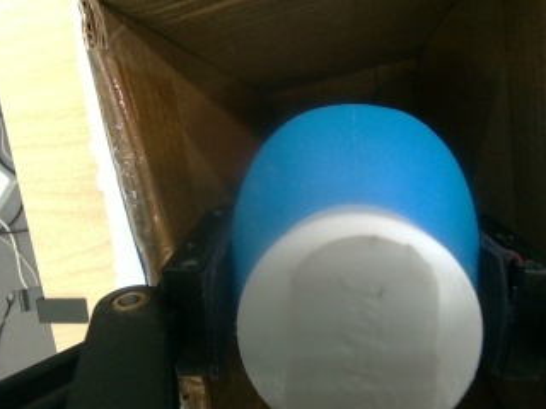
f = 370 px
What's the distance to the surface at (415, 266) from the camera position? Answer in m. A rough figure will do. Looks like 0.06m.
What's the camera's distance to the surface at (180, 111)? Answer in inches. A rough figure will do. 4in from the camera.
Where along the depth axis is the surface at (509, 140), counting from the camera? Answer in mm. 95mm, roughly.
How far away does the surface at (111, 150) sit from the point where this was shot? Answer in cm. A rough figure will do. The surface at (111, 150) sits about 9cm away.
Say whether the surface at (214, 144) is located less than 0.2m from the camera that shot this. yes
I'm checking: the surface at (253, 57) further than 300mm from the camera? no
